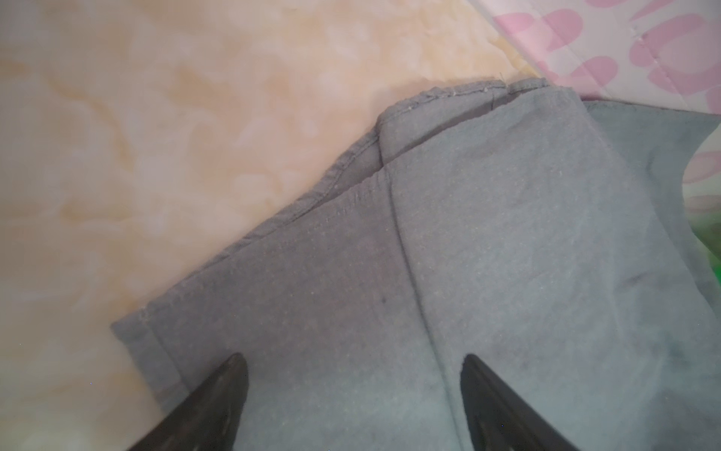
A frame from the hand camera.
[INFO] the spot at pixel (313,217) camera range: 10.8 cm
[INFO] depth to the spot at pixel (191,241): 9.1 cm
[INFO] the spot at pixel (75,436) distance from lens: 7.6 cm
